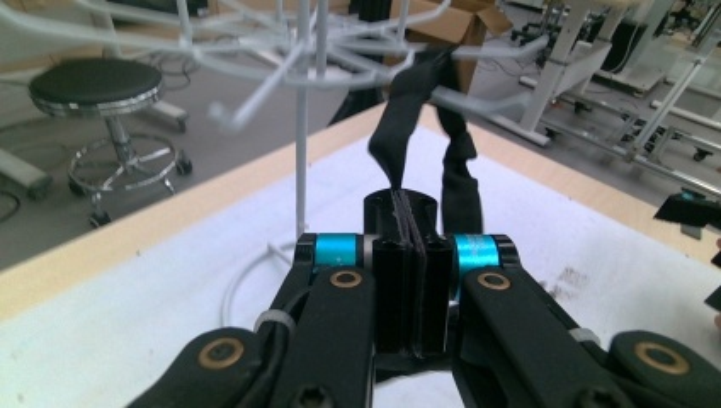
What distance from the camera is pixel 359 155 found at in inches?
18.44

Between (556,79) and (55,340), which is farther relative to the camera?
(556,79)

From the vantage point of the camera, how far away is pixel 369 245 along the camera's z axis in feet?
0.29

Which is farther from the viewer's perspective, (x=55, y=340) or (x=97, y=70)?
(x=97, y=70)

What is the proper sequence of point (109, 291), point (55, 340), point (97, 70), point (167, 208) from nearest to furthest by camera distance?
point (55, 340)
point (109, 291)
point (167, 208)
point (97, 70)

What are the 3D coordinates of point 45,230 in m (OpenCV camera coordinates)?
(-0.960, 0.080, 1.113)

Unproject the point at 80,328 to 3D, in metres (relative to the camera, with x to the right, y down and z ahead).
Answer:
(-0.199, 0.089, 0.260)

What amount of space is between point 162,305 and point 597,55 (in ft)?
8.16

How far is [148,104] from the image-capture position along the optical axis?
1014mm

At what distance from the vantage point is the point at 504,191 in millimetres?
447

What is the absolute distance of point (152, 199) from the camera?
124.9 cm

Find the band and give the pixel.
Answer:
[408, 102]

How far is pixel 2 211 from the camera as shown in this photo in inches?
45.32

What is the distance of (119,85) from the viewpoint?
1.00m

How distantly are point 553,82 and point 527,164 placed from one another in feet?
4.92

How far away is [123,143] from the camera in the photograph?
114.9cm

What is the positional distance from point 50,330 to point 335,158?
309 millimetres
